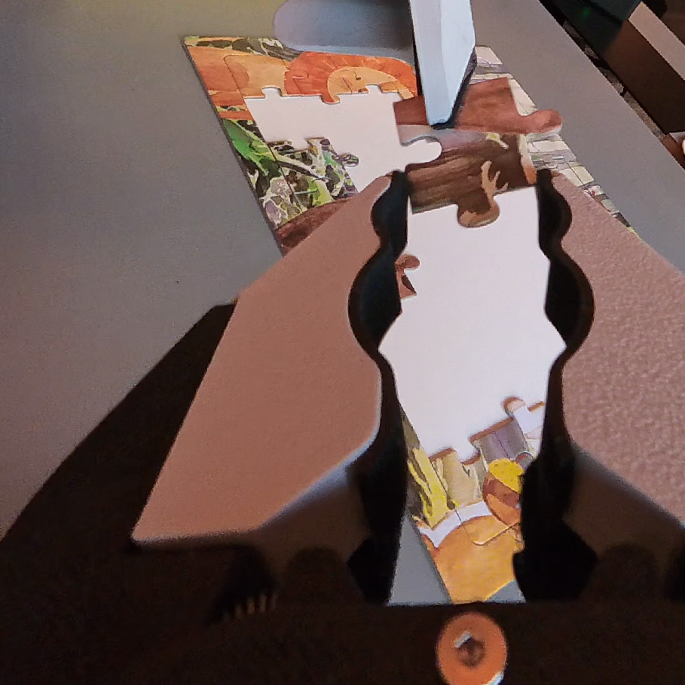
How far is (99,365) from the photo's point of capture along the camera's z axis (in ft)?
0.758

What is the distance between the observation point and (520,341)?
0.278 meters

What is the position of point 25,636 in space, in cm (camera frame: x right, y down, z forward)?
(-2.7, 2.5, 6.9)

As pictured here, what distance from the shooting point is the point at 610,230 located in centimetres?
10.1

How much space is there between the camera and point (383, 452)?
77mm

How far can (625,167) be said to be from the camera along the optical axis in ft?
1.241

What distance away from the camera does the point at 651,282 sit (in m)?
0.089

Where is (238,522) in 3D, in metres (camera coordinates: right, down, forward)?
(-0.009, 0.018, 0.073)

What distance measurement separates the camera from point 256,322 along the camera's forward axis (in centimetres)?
9.7

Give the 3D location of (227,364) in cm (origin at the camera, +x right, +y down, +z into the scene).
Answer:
(-1.4, 0.2, 9.1)

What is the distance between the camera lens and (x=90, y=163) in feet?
0.889

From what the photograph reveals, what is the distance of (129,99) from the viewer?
0.961 feet
